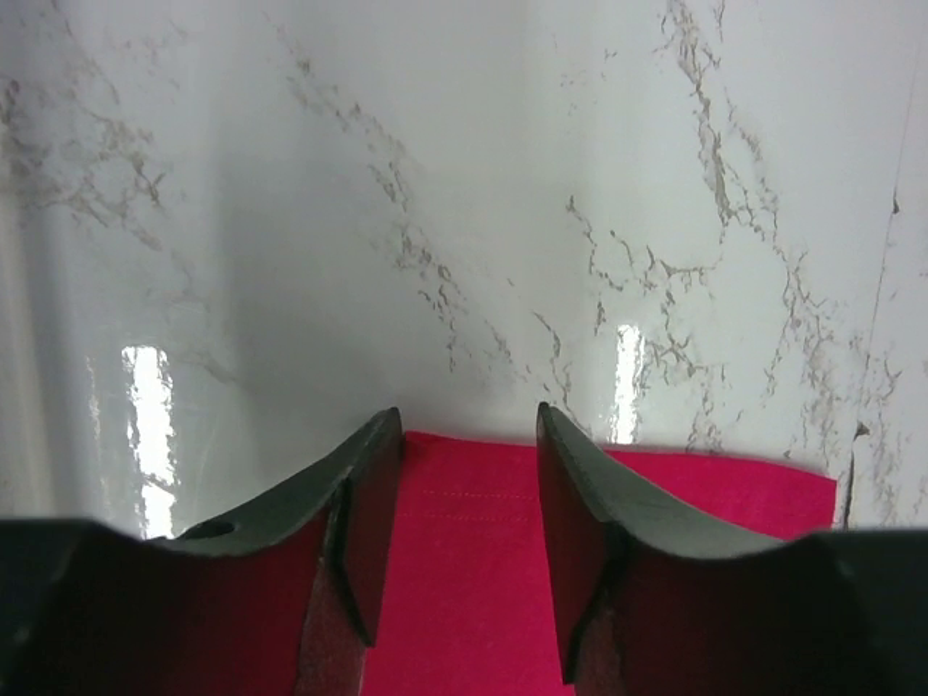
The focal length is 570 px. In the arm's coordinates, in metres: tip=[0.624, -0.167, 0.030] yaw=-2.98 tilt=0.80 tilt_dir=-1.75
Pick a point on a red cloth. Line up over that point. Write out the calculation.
Red cloth: at (469, 612)
Going straight down, the gripper lands at: (454, 412)
Error right in the image ≈ 0.004 m
Error up in the image ≈ -0.063 m
Image right, in the arm's axes = (cos(yaw), sin(yaw)) = (cos(-2.98), sin(-2.98)) = (-0.987, -0.161)
Image up, in the arm's axes = (-sin(yaw), cos(yaw)) = (0.161, -0.987)
Move = error right × image right + error up × image up = 0.004 × (-0.987, -0.161) + (-0.063) × (0.161, -0.987) = (-0.014, 0.062) m
New position = tip + move = (0.624, -0.167) + (-0.014, 0.062) = (0.610, -0.105) m
Length of the move = √((-0.014)² + 0.062²) = 0.064 m
Already lined up (within 0.02 m)? 0.064 ≥ 0.02, so no
